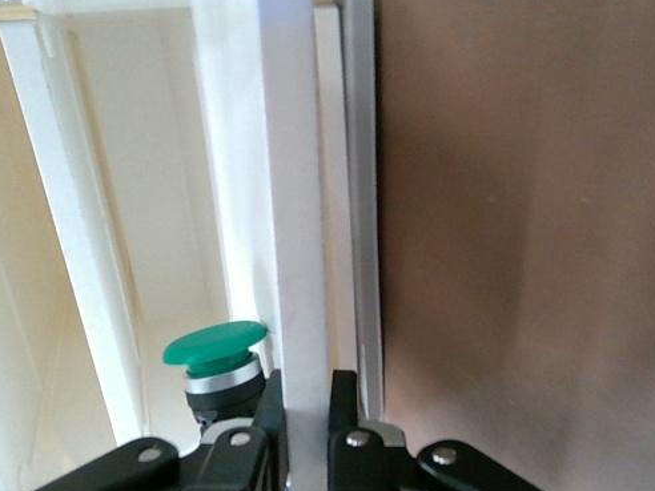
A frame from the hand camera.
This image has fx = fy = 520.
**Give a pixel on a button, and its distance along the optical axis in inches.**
[217, 351], 7 inches

